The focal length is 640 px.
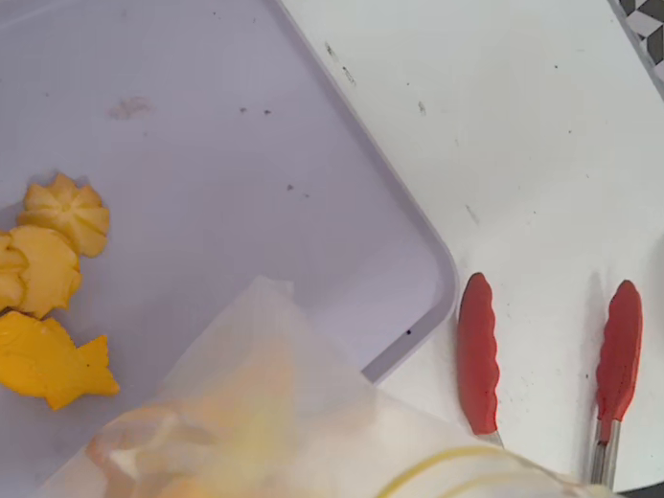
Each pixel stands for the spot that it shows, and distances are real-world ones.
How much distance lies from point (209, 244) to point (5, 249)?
10.8 cm

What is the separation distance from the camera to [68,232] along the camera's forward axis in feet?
1.117

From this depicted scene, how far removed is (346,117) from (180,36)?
0.114 meters

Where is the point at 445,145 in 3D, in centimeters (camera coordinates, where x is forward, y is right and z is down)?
(46.3, 8.1, -6.7)

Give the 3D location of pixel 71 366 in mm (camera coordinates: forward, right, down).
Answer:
(318, -129, 56)

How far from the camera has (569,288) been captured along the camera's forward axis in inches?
18.55

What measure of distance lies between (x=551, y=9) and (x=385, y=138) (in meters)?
0.205

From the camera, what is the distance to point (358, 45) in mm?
457

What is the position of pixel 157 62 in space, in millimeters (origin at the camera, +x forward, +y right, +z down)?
(396, -105, -104)

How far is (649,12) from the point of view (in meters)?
0.604

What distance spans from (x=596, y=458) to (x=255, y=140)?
0.992 ft

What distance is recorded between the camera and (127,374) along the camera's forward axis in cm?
34.0

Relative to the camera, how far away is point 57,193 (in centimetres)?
34.4

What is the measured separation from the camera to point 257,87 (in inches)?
16.40

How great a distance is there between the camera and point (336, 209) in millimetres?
415

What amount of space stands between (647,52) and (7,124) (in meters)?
0.553

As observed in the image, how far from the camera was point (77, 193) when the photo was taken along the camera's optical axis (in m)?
0.349
